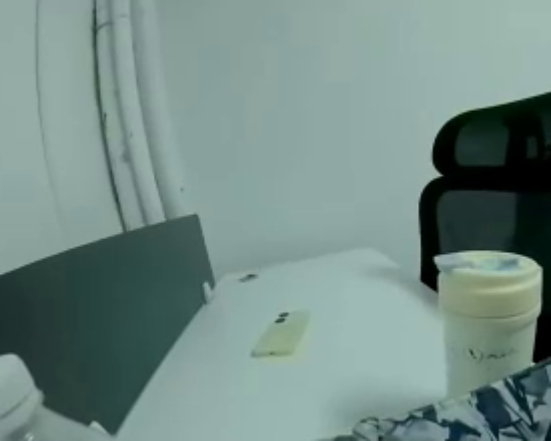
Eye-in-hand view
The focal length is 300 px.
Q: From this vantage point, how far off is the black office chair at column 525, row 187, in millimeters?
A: 441 mm from the camera.
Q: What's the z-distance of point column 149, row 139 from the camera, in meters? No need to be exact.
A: I'd estimate 0.90 m.
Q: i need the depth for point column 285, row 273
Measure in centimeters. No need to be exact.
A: It's 100 cm away.
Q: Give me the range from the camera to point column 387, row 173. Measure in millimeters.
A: It's 1100 mm away.
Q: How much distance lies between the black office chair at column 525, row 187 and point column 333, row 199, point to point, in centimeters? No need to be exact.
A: Around 71 cm, point to point.
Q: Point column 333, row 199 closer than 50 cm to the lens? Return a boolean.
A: false
